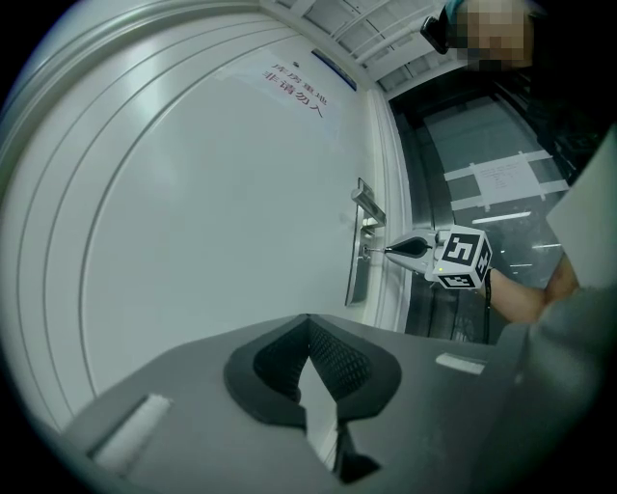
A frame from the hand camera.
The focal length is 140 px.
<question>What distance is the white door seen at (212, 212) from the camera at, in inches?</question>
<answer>Somewhere near 6.6 inches.</answer>
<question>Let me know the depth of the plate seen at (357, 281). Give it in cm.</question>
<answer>Its depth is about 31.6 centimetres.</answer>
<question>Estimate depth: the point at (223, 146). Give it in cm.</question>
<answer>The depth is 17.7 centimetres.</answer>
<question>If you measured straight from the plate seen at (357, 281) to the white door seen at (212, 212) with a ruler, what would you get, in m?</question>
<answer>Straight line: 0.307 metres.</answer>
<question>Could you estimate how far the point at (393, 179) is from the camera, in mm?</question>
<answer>Approximately 442 millimetres.</answer>
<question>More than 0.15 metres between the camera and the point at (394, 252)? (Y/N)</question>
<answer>Y</answer>
